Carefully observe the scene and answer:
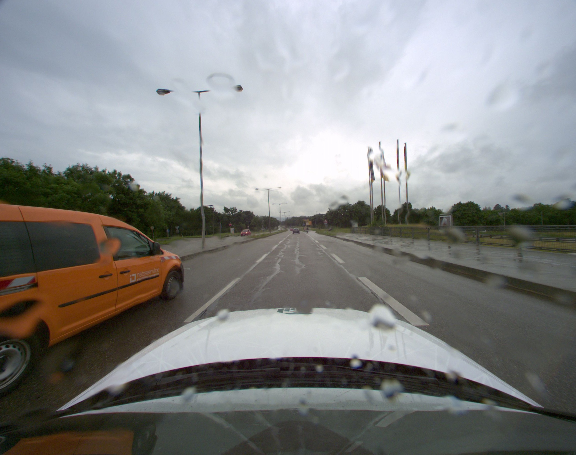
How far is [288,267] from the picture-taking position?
8.22 metres

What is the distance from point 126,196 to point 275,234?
28.6 m

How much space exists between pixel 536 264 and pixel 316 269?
21.5ft

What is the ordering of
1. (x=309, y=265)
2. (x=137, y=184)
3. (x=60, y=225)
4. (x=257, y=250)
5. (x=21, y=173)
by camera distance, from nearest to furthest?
(x=60, y=225), (x=309, y=265), (x=257, y=250), (x=21, y=173), (x=137, y=184)

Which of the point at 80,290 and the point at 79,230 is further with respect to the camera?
the point at 79,230

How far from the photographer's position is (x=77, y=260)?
2661 millimetres

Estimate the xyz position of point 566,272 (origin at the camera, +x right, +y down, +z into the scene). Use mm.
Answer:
(6826, 1146, 5369)

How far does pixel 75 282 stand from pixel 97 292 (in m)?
0.34

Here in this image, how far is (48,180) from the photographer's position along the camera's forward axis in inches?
780

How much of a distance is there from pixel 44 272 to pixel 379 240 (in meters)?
18.5

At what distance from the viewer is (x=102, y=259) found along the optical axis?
299 cm

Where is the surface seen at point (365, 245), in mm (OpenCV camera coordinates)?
(5705, 1447, 16669)

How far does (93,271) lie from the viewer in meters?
2.87

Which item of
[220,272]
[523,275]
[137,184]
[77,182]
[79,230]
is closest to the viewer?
[79,230]

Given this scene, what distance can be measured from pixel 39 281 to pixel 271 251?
11.2m

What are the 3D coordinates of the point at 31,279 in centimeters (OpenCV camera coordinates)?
(-264, 53, 219)

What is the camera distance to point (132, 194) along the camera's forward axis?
26673 millimetres

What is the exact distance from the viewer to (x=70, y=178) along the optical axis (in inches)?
990

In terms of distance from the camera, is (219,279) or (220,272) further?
(220,272)

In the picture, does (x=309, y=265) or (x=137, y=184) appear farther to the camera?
(x=137, y=184)

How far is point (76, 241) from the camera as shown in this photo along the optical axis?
8.87 ft

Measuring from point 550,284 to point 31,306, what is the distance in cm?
829

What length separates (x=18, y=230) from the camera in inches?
84.3
